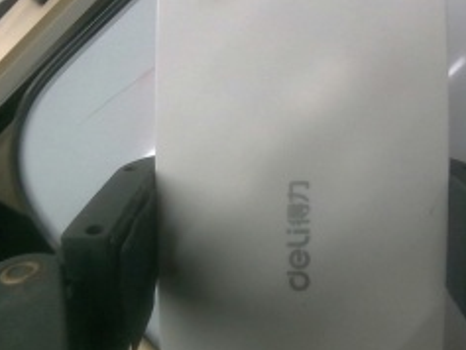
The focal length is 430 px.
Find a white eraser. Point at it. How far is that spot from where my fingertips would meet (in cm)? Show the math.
Where the fingertips would meet: pixel (290, 185), depth ≈ 11.4 cm
White eraser: pixel (299, 166), depth ≈ 9.1 cm
Forward = object depth − fingertip depth = 9.1 − 11.4 = -2.3 cm
Right of the fingertips ≈ 0.0 cm
Down from the fingertips ≈ -0.6 cm
Total distance = √(forward² + right² + down²) = √((-2.3)² + 0.0² + (-0.6)²) = 2.4 cm
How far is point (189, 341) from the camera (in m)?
0.091
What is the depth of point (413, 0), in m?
0.092
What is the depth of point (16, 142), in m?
0.120
